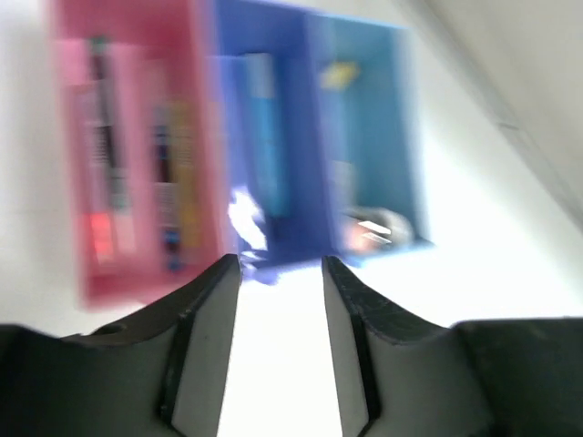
The image puts the pink bin seen at [128, 155] at a depth of 24 centimeters.
The blue bins seen at [274, 137] are at a depth of 29 centimeters.
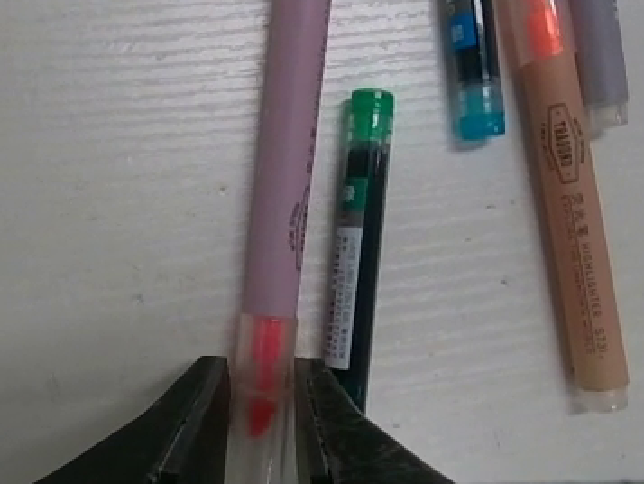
The image puts the pink pen seen at [291, 121] at a depth of 15 centimeters.
The spot at [20, 268] is at a depth of 14 centimeters.
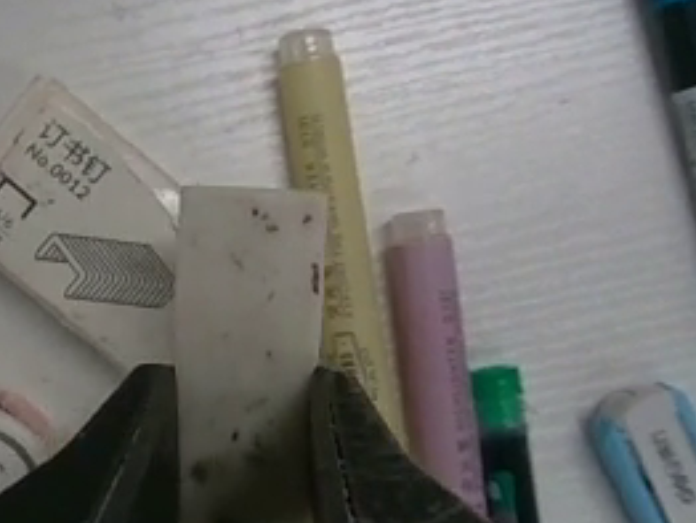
The image puts the pink pen seen at [429, 343] at a depth of 19 centimeters.
The green pen seen at [500, 436] is at a depth of 19 centimeters.
